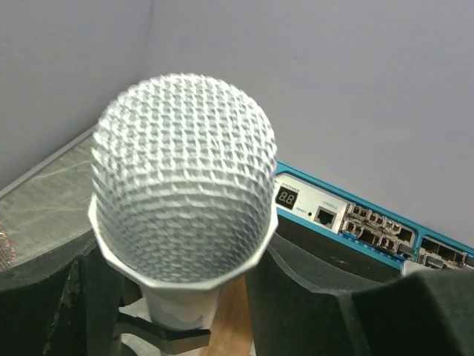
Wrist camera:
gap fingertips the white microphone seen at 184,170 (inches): 3.2
